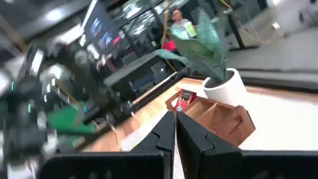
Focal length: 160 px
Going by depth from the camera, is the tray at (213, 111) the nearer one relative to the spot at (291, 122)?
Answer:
No.
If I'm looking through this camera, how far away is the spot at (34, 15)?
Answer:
3.25 metres.
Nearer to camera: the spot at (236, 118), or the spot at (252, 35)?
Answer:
The spot at (236, 118).
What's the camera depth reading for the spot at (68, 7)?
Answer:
3.47 metres.
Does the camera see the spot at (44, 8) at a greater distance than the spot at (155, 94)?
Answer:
Yes.
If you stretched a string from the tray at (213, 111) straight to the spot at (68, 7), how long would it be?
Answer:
4.21 metres.
